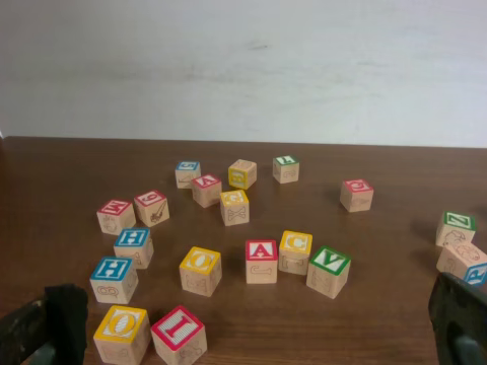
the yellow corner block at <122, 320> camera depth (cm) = 25.4
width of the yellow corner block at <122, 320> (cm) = 3.1
